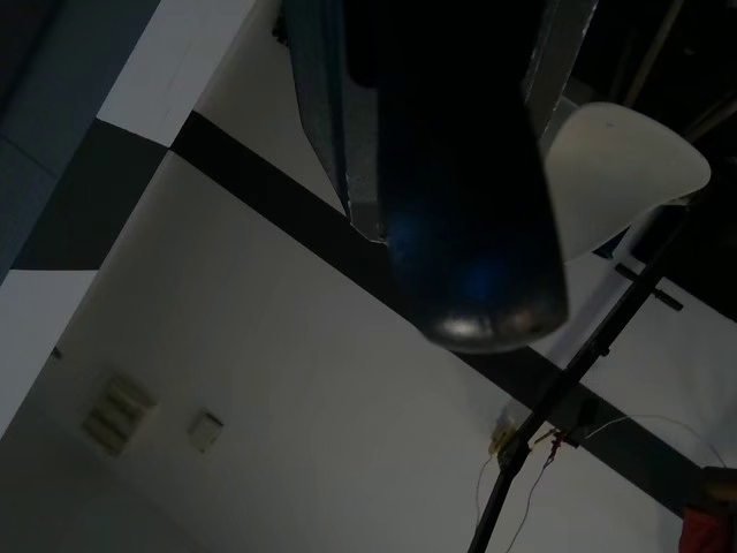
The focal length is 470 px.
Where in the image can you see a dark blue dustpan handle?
(461, 207)

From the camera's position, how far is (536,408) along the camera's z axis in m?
1.07

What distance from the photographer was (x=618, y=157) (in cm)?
88.4

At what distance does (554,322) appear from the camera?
0.08 meters

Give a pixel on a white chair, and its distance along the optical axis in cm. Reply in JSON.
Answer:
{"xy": [628, 161], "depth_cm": 88.5}

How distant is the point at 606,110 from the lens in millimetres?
851

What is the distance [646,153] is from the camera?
87.1cm

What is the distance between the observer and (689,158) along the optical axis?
0.85 meters

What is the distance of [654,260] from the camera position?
1010mm
